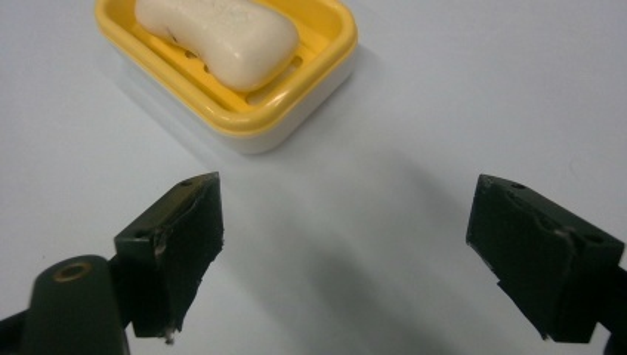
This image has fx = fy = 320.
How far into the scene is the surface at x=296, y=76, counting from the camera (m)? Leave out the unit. 0.149
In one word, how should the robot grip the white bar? Gently
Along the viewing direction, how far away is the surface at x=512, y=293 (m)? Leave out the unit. 0.079
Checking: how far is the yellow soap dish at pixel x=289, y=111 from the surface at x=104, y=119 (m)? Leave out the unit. 0.117
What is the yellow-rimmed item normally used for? Holding a bar of soap
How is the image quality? The photo is a little soft and grainy, but the objects are clear enough to make out.
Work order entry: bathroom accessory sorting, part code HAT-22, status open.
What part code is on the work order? The part code is HAT-22.
